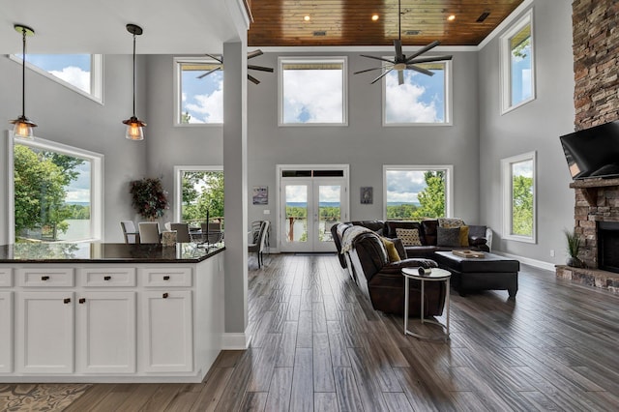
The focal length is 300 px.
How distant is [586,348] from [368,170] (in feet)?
19.7

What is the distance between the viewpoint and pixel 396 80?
26.8 ft

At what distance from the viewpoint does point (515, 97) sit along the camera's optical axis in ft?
22.5

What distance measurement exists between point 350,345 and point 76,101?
647 centimetres

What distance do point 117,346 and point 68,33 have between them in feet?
8.95

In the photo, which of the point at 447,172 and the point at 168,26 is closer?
the point at 168,26

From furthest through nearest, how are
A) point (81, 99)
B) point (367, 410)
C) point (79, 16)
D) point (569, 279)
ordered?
point (81, 99) → point (569, 279) → point (79, 16) → point (367, 410)

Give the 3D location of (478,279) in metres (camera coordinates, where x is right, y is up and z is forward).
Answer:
(2.30, -1.01, 4.09)

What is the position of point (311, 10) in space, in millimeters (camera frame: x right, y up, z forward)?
(52, 4246, 6500)

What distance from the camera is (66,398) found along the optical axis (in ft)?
6.61

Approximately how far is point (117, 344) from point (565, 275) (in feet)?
20.7

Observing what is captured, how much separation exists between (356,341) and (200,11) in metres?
3.10

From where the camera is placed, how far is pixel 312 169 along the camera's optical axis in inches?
323

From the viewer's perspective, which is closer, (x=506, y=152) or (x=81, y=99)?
(x=81, y=99)

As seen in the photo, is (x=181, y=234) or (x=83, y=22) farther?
(x=181, y=234)

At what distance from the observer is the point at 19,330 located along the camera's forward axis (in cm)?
215

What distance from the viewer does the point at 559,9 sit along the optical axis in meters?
5.45

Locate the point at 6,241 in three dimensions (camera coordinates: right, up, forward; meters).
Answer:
(-4.21, -0.49, 4.16)

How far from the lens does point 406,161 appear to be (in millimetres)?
8133

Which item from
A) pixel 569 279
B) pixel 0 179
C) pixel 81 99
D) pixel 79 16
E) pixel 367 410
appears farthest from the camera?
pixel 81 99

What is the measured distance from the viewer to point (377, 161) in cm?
816

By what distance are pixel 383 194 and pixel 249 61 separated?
5144mm

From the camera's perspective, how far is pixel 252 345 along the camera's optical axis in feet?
9.10
